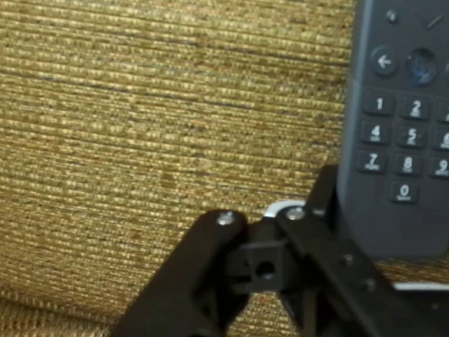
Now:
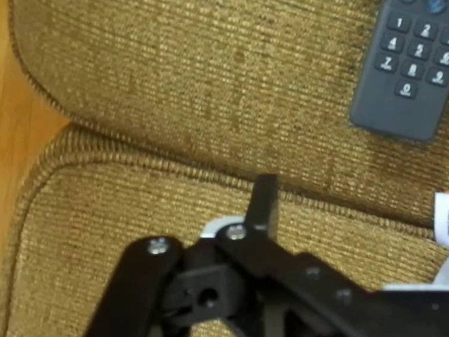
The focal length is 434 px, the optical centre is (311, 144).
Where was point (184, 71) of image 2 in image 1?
[101, 211]
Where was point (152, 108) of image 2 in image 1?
[70, 264]
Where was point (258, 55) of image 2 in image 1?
[191, 175]
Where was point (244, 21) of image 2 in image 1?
[167, 134]
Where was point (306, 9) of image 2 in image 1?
[243, 107]
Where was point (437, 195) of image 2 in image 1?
out of view
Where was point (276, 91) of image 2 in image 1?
hidden
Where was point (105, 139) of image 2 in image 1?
[27, 311]
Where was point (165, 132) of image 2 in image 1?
[92, 293]
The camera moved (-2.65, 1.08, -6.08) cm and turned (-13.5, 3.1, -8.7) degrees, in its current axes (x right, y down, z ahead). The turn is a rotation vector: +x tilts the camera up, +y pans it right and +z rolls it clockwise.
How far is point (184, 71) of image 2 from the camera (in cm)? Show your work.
In image 1: (101, 211)
Lens distortion: small
Without the rotation = (101, 211) rotated by (13.5, -3.1, 8.7) degrees = (71, 74)
Parallax in x = 71 - 184 = -113 px
Pixels from centre = 71 - 311 = -240 px
Depth = (focal length × move right - pixels from centre × move ahead) / parallax = (434 × (-2.65) - (-240) × (-6.08)) / (-113) = (-1150.1 - 1459.2) / (-113) = -2609.3 / (-113) = 23.1 cm
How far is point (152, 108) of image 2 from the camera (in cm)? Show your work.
In image 1: (70, 264)
Lens distortion: small
Without the rotation = (70, 264) rotated by (13.5, -3.1, 8.7) degrees = (37, 122)
Parallax in x = 37 - 152 = -115 px
Pixels from centre = 37 - 311 = -274 px
Depth = (focal length × move right - pixels from centre × move ahead) / parallax = (434 × (-2.65) - (-274) × (-6.08)) / (-115) = (-1150.1 - 1665.92) / (-115) = -2816.02 / (-115) = 24.5 cm
